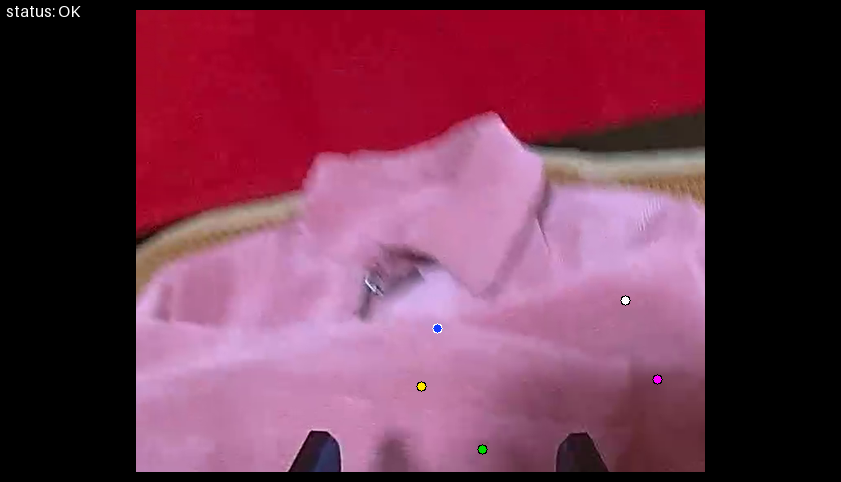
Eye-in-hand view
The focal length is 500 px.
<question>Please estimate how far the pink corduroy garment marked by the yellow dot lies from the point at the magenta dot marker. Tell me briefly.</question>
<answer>approx 9.0 centimetres</answer>
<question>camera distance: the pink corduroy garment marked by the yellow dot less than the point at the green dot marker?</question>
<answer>no</answer>
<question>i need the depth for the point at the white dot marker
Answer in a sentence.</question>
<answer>I'd say 19.5 centimetres.</answer>
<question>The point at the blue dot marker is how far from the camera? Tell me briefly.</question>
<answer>21.2 centimetres.</answer>
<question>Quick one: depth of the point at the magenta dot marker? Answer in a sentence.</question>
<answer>It's about 16.3 centimetres away.</answer>
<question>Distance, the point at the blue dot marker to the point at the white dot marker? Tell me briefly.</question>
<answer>roughly 8.1 centimetres</answer>
